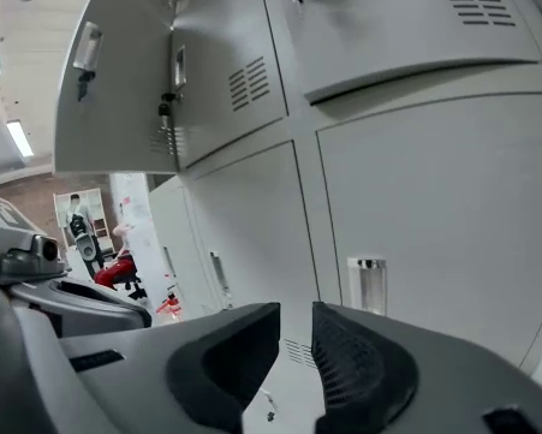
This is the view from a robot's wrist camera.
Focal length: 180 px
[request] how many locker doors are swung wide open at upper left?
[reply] One door is swung wide open.
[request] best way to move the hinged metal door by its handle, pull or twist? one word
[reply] Pull
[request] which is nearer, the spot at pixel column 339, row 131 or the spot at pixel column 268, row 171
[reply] spot at pixel column 339, row 131
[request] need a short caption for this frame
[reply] Robot gripper facing grey metal lockers
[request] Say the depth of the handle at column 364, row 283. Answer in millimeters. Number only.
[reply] 184
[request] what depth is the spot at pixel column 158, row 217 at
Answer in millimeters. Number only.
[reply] 530
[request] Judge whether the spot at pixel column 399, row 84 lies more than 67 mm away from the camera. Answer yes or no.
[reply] yes
